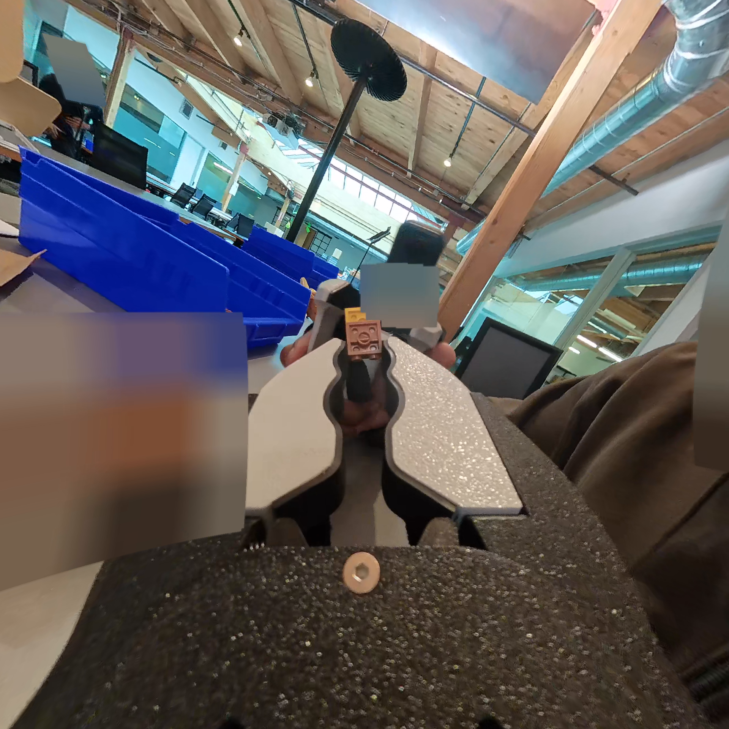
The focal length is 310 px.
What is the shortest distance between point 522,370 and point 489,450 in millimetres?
1005

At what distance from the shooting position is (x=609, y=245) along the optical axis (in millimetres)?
2978

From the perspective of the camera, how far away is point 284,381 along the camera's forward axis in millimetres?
100

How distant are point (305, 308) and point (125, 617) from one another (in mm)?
471

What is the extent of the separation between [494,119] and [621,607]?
500.6 centimetres

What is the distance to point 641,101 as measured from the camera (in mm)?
1765

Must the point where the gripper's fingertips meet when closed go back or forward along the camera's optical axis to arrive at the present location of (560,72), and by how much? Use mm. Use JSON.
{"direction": "forward", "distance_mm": 2188}

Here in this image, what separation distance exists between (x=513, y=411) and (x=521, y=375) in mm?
648

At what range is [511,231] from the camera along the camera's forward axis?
1754mm

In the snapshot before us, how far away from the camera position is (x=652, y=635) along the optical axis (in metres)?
0.048

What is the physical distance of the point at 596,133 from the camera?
84.32 inches

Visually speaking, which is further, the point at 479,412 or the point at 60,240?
the point at 60,240

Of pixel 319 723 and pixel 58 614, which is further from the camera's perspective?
pixel 58 614

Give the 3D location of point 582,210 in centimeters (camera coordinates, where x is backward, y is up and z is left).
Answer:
(-394.2, 198.0, -280.7)

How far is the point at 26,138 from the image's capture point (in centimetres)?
140.0

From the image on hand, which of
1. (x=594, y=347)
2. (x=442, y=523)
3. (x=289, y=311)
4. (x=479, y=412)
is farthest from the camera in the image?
(x=594, y=347)

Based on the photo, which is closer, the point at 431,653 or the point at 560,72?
the point at 431,653

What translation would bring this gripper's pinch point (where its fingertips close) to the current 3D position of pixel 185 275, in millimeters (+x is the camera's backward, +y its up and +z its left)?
(-164, 80, 179)

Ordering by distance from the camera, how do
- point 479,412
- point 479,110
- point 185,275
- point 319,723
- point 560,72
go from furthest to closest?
point 479,110
point 560,72
point 185,275
point 479,412
point 319,723

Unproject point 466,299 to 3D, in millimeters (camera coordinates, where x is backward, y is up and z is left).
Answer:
(-1850, 394, -617)

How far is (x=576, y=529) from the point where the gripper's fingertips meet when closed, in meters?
0.103

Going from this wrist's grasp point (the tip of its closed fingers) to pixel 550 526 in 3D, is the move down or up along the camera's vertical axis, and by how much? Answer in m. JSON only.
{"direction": "down", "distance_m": 0.041}

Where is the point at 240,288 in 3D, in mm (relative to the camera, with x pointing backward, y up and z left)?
(-512, 127, 208)

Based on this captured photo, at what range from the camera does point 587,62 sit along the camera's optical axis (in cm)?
157.4

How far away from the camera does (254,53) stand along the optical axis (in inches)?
193.80

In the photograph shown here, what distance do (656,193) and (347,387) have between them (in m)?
3.897

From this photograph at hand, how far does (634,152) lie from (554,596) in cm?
464.3
